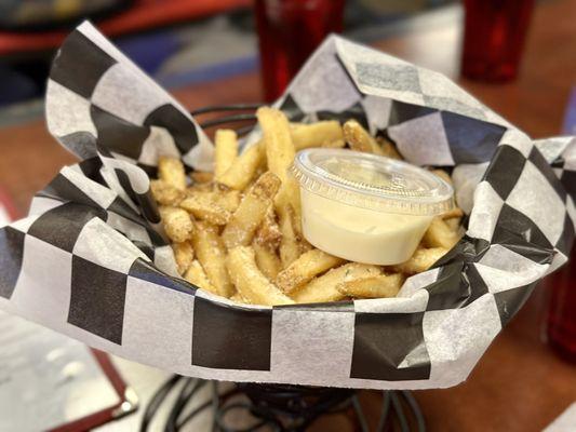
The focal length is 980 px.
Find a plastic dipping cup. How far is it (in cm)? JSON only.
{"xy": [367, 204], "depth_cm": 39.6}
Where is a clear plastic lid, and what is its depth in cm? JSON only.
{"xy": [373, 183], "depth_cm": 42.9}
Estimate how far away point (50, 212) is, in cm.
38.8
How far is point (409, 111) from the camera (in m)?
0.471
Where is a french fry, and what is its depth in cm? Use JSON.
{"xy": [280, 154], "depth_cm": 44.4}
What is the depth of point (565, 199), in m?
0.427
